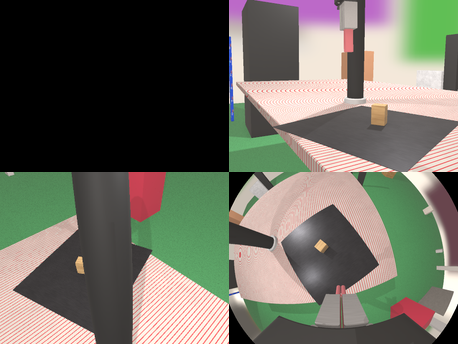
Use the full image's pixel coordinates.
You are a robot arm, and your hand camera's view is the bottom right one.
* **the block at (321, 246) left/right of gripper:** left
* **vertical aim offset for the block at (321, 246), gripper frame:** up 0.101 m
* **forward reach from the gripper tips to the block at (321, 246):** 0.131 m
